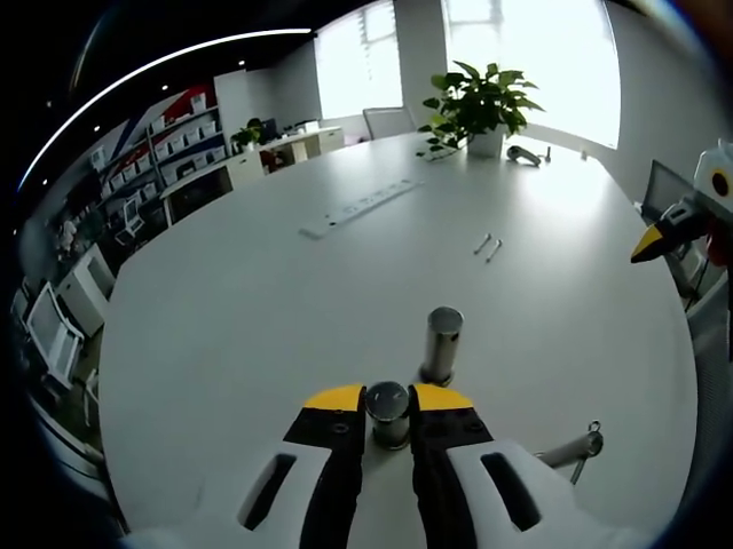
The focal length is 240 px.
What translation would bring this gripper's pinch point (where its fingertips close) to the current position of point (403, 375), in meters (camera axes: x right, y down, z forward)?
(0.011, 0.013, 0.054)

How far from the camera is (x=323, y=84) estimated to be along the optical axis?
2851 mm

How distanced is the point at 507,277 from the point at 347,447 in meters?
0.239

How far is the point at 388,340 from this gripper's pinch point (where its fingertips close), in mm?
80

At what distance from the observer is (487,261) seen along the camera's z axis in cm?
26.4

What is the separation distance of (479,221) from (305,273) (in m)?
0.258

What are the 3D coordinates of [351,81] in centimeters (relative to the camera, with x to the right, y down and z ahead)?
(-47.3, -283.5, 259.4)

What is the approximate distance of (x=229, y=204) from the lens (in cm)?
55.7

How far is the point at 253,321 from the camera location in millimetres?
220

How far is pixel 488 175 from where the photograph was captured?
0.526 metres

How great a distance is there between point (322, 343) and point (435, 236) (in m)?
0.203

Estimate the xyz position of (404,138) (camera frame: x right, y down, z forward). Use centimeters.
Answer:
(10.5, -71.0, 107.5)

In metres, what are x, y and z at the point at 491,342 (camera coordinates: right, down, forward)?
(0.089, 0.052, 0.182)

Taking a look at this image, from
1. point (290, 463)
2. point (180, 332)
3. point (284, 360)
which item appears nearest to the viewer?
point (290, 463)

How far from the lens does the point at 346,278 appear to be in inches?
10.26

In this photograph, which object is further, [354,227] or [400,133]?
[400,133]

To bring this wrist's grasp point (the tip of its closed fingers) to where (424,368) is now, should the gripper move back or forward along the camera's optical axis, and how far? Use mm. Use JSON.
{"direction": "forward", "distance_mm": 44}

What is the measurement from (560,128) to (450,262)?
2393 millimetres

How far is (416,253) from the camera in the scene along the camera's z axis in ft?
0.940

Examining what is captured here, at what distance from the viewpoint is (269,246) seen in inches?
13.12

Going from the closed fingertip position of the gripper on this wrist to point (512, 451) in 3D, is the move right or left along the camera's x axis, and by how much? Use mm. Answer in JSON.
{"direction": "right", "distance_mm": 34}

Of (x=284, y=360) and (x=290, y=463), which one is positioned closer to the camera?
(x=290, y=463)

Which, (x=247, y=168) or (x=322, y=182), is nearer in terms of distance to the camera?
(x=322, y=182)

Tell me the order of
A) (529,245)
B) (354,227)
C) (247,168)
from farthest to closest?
(247,168), (354,227), (529,245)

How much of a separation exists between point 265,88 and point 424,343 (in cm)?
551.9

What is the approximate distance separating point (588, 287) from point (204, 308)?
46.8 cm

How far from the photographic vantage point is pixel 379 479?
11.1 cm
